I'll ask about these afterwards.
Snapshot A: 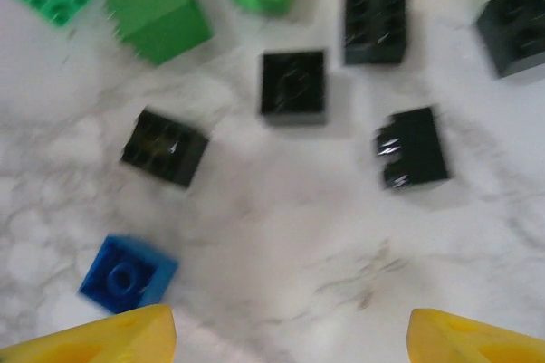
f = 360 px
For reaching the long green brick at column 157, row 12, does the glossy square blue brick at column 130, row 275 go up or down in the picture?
Up
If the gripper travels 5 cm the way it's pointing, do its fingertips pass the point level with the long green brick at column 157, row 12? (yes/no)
No
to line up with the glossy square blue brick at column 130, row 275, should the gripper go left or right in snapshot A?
Left
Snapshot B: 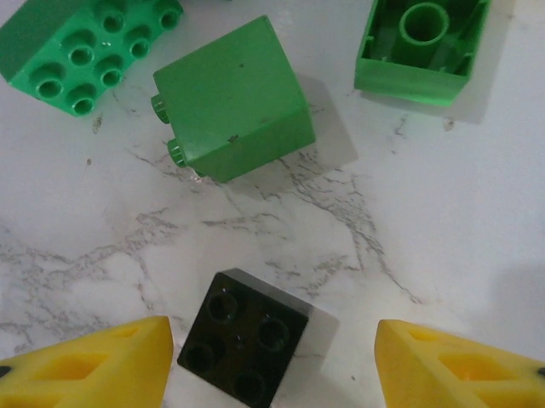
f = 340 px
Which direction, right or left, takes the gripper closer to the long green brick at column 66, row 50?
Left
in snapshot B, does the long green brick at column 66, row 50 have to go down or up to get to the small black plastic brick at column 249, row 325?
Down
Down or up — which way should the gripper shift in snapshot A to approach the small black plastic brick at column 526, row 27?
Up
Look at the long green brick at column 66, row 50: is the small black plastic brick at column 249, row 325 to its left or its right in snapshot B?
Right
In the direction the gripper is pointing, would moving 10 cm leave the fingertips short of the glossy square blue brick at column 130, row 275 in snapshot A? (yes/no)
No
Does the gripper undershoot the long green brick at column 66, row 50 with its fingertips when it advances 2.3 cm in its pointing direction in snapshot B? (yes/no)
Yes
